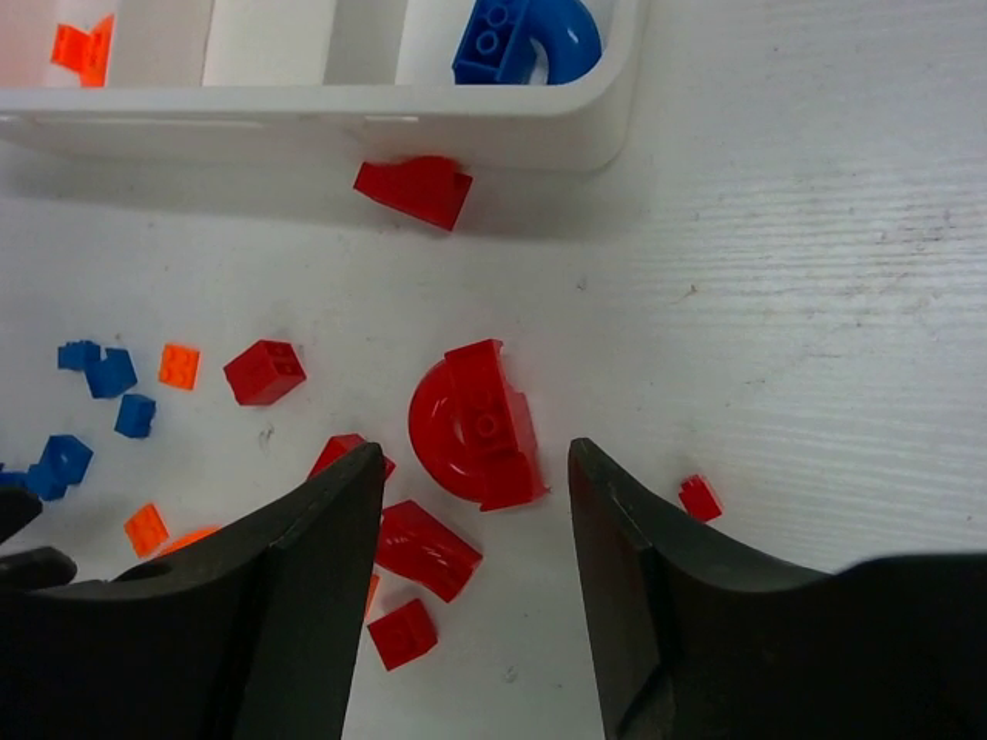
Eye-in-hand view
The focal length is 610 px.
Which direction, left or right, would you tug the small orange lego seen at column 179, row 361 to get it farther from the middle of the image?
Answer:
Left.
Does the small orange lego seen at column 179, row 361 come after or before the image centre in a left-to-right scan?
Answer:
Before.
